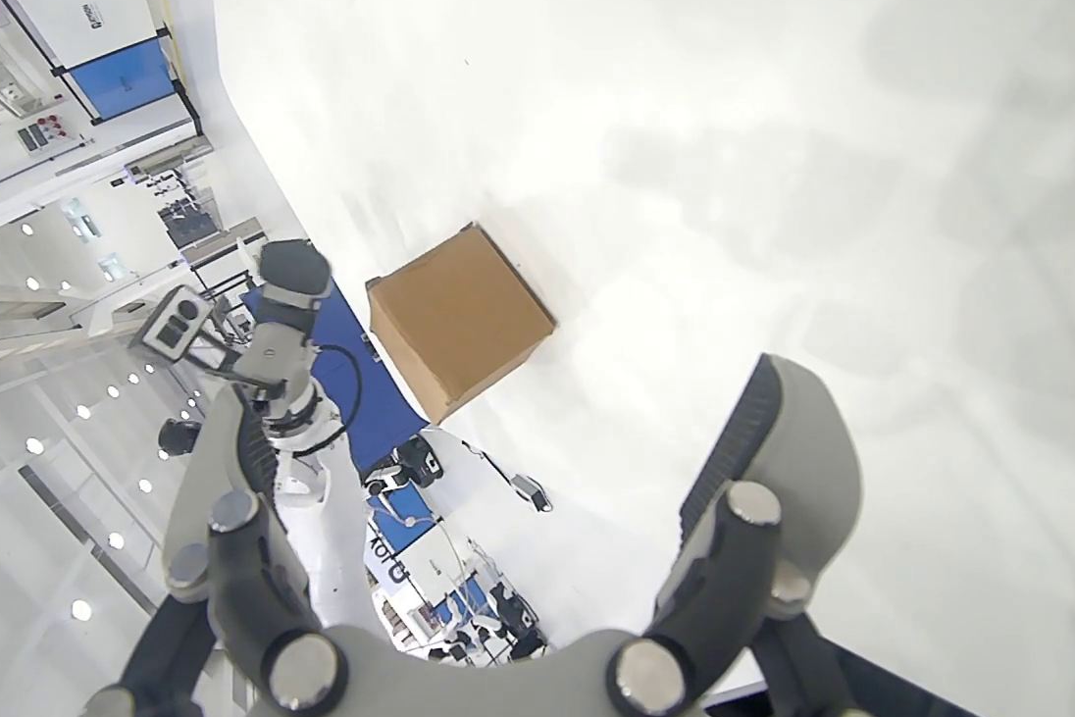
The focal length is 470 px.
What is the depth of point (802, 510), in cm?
7.6
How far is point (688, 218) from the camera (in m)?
0.18
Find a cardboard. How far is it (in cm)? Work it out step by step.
Pixel: (453, 318)
Edges: (418, 257), (497, 379)
Size in pixels = sqrt((497 - 418)^2 + (379 - 257)^2) = 145 px
True size: about 8.4 cm
Distance = focal length * true size / size in pixels = 470 * 8.4 / 145 = 27.2 cm
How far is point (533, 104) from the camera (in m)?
0.21
